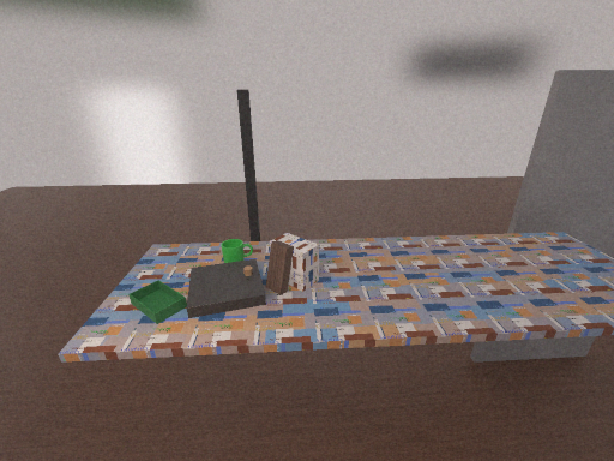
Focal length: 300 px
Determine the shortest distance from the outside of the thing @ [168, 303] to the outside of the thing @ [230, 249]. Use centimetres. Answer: Roughly 22 centimetres
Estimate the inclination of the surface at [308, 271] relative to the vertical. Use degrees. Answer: Roughly 0°
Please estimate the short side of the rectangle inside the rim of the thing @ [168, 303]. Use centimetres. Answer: Roughly 8 centimetres
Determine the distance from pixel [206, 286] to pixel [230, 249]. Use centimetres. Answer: Roughly 18 centimetres
